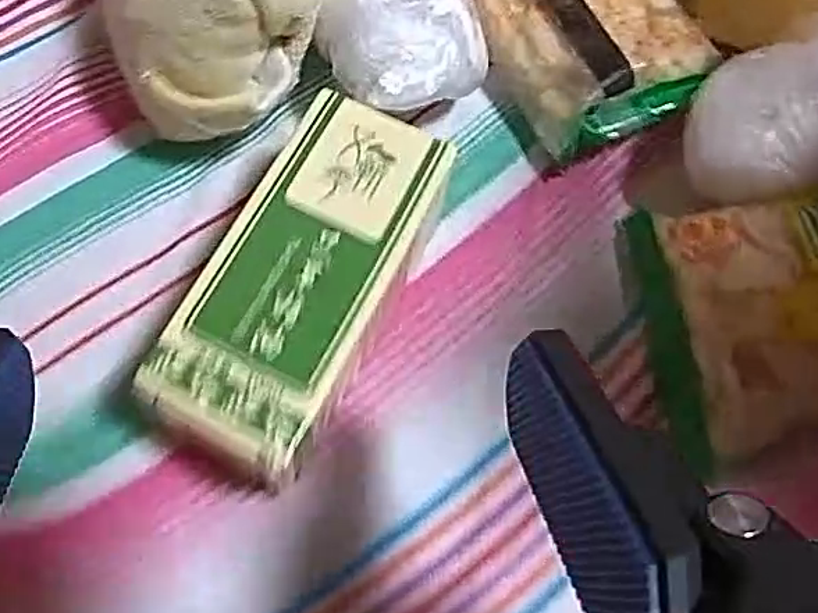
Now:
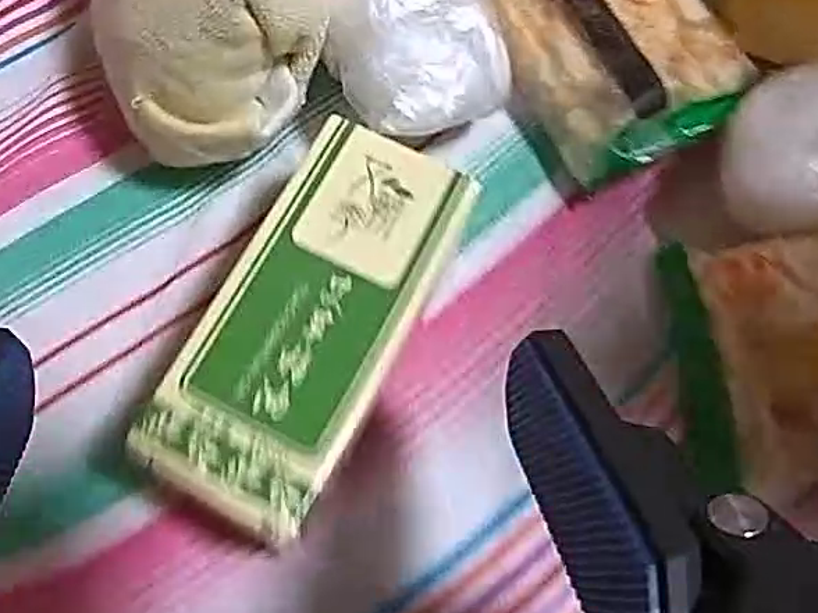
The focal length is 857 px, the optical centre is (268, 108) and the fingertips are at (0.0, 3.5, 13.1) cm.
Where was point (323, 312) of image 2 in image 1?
[313, 263]
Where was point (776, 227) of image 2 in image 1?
[735, 195]
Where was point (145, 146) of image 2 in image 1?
[151, 122]
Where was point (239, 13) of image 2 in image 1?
out of view
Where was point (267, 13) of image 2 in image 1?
out of view
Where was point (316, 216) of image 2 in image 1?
[308, 178]
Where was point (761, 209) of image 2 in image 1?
[721, 179]
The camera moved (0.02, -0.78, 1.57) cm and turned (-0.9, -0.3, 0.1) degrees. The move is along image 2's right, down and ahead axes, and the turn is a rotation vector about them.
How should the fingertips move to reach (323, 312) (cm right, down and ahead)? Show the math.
Match in image 1: (313, 263)
Lens distortion: small
Corrected for the turn = (313, 263) rotated by (0.9, 0.3, -0.1) degrees = (318, 249)
Parallax in y = 249 - 312 = -63 px
Pixels from centre = 249 - 108 = 141 px
Depth = (focal length × move down - pixels from centre × move ahead) / parallax = (857 × (-0.78) - 141 × 1.57) / (-63) = (-668.46 - 221.37) / (-63) = -889.83 / (-63) = 14.1 cm
Right of the camera = (x - centre x) × depth / focal length = (323 - 268) × 14.1 / 857 = 0.9 cm
Down from the camera = (y - centre y) × depth / focal length = (312 - 108) × 14.1 / 857 = 3.4 cm
From the fingertips = (right, down, depth) - fingertips = (0.9, 3.4, 14.1) - (0.0, 3.5, 13.1) = (0.9, -0.1, 1.0) cm
Would the fingertips close on that exact spot? maybe
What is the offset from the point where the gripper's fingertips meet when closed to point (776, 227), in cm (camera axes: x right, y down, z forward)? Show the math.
Match in image 1: (735, 195)
Lens distortion: too large to triangulate
Estimated depth ≈ 14.5 cm
Right of the camera ≈ 9.9 cm
Down from the camera ≈ 2.3 cm
From the fingertips = (right, down, depth) - fingertips = (9.9, 2.3, 14.5) - (0.0, 3.5, 13.1) = (9.9, -1.2, 1.4) cm
Would the fingertips close on that exact spot? no
